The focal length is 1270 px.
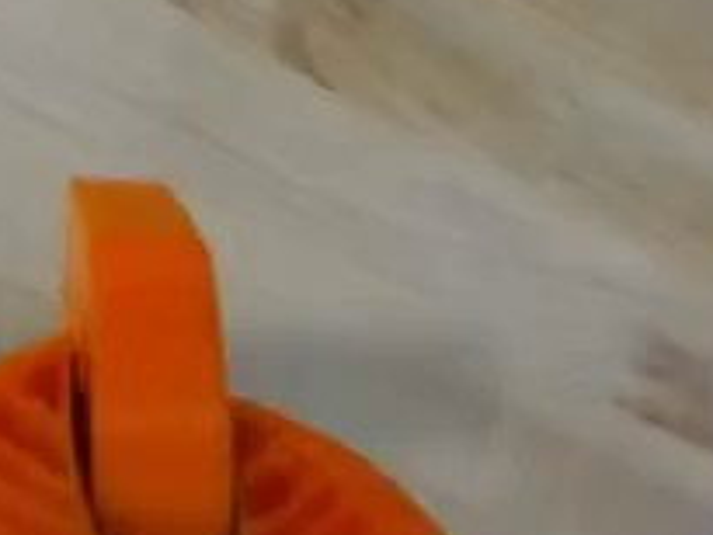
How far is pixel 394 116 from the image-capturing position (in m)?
0.38

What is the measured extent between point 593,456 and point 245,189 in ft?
0.44

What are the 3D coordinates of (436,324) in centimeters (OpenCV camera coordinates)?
(2.3, 1.7, 38.4)

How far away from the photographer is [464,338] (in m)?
0.39

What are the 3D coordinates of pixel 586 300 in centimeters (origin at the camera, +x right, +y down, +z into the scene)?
(6.8, 1.1, 40.1)

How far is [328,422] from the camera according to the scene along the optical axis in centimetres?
37.1

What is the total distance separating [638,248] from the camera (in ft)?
1.34

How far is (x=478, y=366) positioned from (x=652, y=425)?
6.0 cm

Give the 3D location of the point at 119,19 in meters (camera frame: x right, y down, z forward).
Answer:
(-0.067, -0.070, 0.357)

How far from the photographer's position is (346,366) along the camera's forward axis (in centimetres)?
37.4

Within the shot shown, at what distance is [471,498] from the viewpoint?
384mm

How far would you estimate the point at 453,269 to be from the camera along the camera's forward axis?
38.7 centimetres

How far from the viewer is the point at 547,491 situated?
39.2cm

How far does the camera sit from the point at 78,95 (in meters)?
0.35
